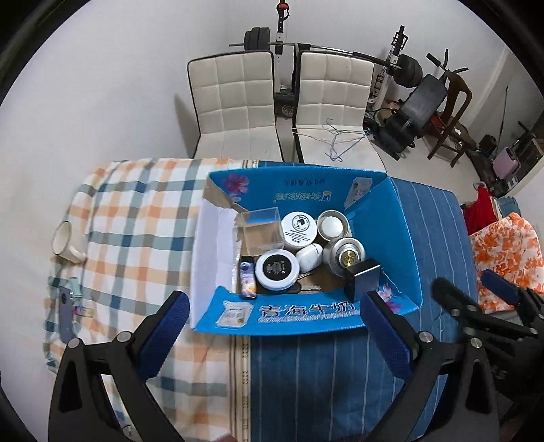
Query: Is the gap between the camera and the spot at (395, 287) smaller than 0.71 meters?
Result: Yes
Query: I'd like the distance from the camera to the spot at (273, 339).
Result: 0.331 meters
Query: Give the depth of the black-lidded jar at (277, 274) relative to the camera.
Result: 0.342 meters
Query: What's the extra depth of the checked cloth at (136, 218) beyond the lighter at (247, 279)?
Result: 0.071 meters
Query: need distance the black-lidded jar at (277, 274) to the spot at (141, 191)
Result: 0.396 meters
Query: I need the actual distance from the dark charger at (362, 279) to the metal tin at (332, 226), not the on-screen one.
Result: 0.127 meters
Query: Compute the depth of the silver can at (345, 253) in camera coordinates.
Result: 0.328 meters
